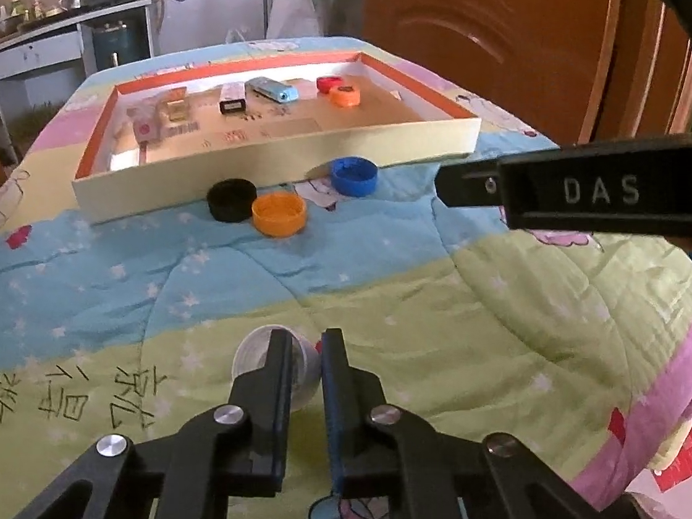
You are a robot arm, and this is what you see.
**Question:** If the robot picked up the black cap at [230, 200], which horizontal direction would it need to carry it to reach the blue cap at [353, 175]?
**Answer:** right

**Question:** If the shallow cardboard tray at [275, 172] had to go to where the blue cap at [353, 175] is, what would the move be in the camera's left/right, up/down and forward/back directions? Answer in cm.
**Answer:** 5.2 to the right; 0.0 down; 1.1 forward

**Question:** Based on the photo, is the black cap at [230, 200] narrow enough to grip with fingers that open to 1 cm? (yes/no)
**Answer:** no

